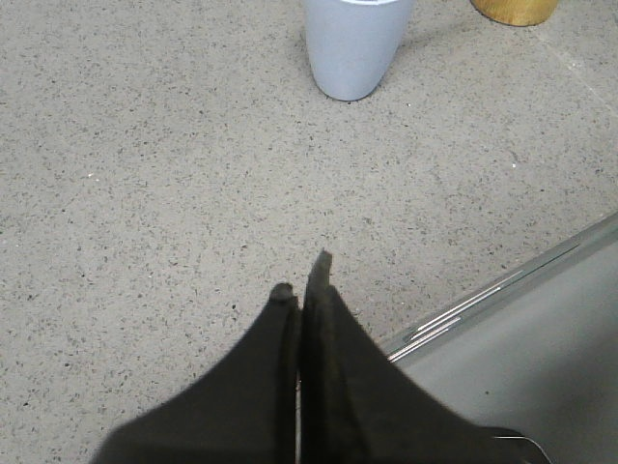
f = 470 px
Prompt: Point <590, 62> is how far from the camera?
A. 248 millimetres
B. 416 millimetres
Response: B.

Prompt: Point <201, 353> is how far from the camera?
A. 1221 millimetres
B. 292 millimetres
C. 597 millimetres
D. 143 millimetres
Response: B.

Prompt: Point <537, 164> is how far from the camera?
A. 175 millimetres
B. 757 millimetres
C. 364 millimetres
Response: C.

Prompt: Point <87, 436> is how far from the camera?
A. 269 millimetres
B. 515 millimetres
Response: A.

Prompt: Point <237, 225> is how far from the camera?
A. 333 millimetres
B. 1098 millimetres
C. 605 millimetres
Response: A.

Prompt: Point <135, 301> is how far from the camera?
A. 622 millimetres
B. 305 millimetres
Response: B.

